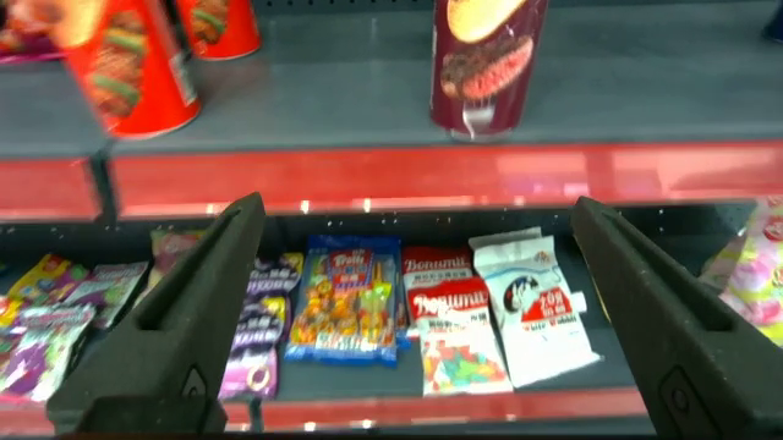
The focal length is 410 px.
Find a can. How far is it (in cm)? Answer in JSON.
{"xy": [485, 29], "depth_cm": 22.2}
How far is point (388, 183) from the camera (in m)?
0.268
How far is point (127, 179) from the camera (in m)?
0.274
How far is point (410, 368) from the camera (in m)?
0.580
